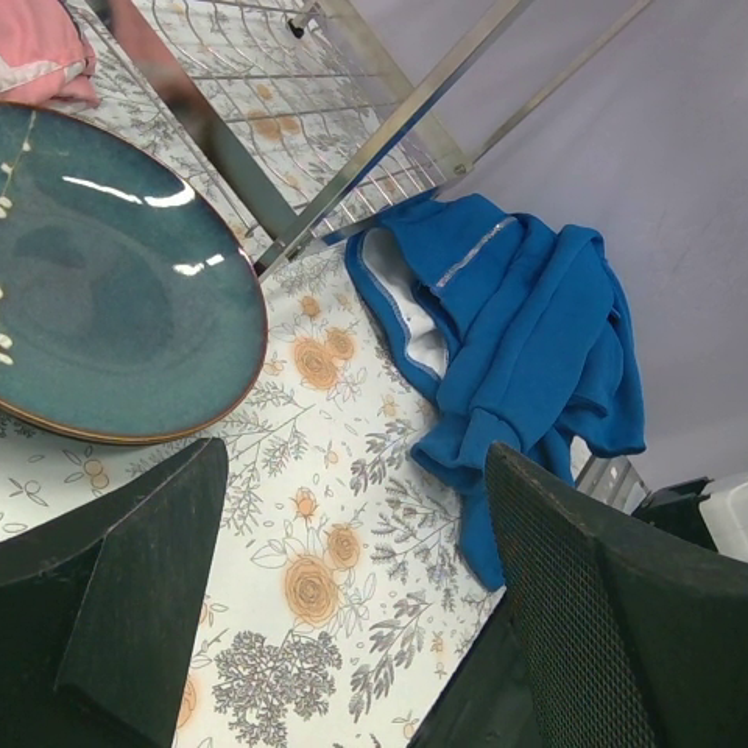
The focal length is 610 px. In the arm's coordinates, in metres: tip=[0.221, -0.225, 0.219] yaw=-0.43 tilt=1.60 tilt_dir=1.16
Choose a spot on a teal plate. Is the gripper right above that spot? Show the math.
Teal plate: pixel (52, 265)
Spot straight below the gripper: (50, 650)
Gap right in the picture ≈ -0.071 m
Gap up in the picture ≈ 0.181 m
Picture right, in the arm's axes = (cos(yaw), sin(yaw)) = (cos(-0.43), sin(-0.43)) = (0.909, -0.417)
Picture up, in the arm's axes = (-sin(yaw), cos(yaw)) = (0.417, 0.909)
Move = gap right × picture right + gap up × picture up = -0.071 × (0.909, -0.417) + 0.181 × (0.417, 0.909) = (0.011, 0.194) m
Goal = tip + move = (0.221, -0.225) + (0.011, 0.194) = (0.232, -0.031) m
Distance to move = √(0.011² + 0.194²) = 0.194 m
Lined up (within 0.02 m)? 0.194 ≥ 0.02, so no
